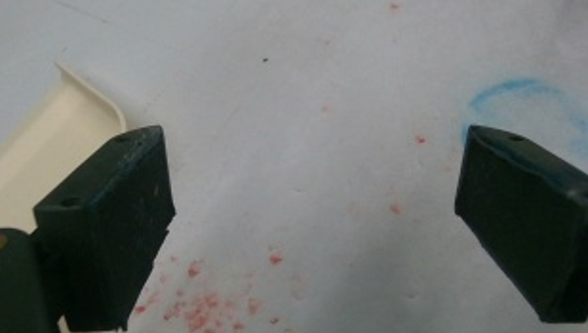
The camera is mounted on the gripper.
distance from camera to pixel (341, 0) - 201 mm
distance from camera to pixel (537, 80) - 152 mm
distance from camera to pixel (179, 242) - 162 mm
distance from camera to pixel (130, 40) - 237 mm
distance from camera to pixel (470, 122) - 151 mm
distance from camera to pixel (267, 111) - 181 mm
